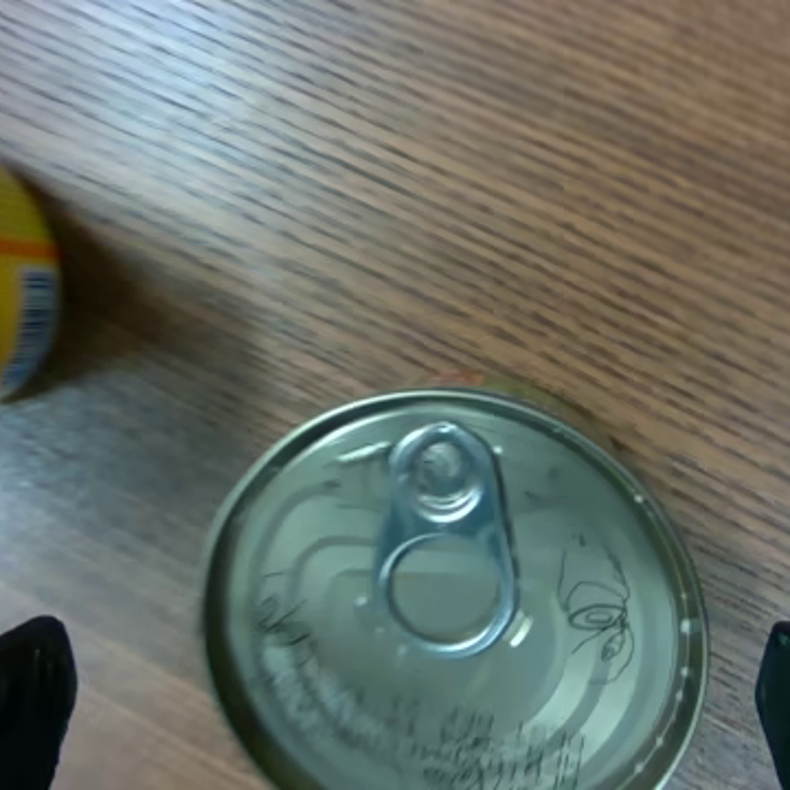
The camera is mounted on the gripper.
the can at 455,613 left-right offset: right by 0.006 m
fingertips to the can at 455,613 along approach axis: 0.011 m
